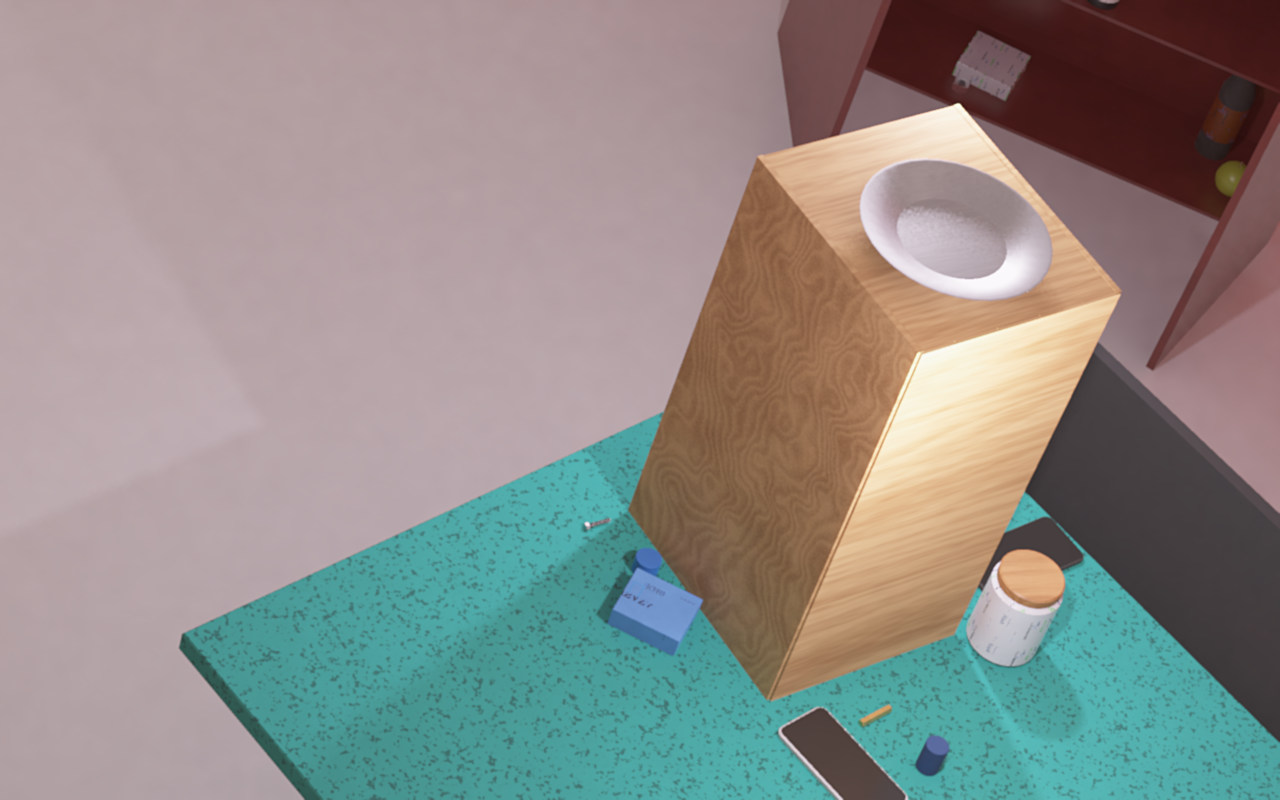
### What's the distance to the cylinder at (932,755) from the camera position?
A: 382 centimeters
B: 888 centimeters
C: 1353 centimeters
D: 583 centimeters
A

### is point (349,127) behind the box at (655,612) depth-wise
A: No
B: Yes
B

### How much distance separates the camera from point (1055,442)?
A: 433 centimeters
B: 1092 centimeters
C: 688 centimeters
A

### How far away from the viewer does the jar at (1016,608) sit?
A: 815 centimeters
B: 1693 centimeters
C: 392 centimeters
C

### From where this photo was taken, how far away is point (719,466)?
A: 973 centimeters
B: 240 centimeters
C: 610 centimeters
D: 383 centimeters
D

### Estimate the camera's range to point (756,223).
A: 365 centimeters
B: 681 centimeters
A

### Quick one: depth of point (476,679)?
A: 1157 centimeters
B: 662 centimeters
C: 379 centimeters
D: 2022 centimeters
C

